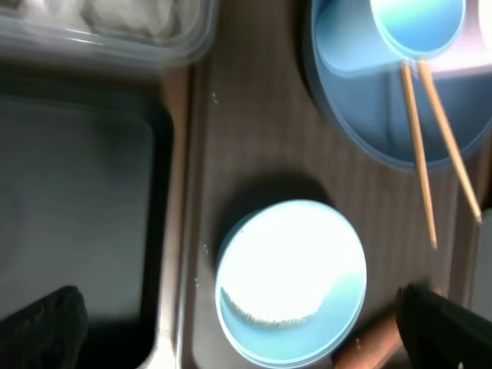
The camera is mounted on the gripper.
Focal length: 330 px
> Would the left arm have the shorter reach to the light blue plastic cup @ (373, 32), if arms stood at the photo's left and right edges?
No.
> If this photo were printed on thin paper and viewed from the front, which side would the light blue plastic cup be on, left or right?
Right.
